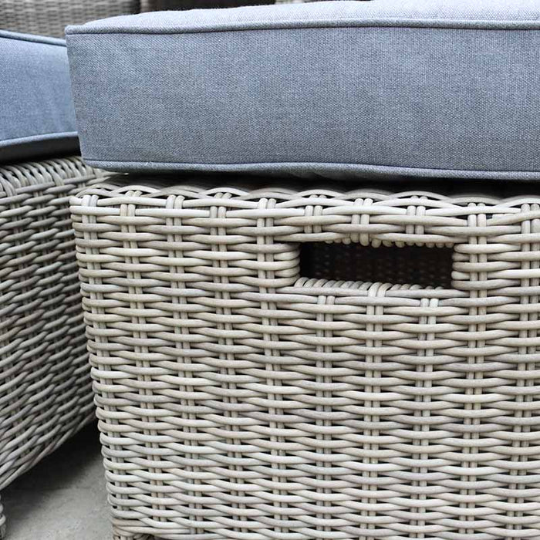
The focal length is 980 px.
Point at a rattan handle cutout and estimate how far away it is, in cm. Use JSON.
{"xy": [377, 264], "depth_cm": 77.9}
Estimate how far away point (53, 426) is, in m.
0.68
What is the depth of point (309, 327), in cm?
54.4
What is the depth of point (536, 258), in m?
0.51
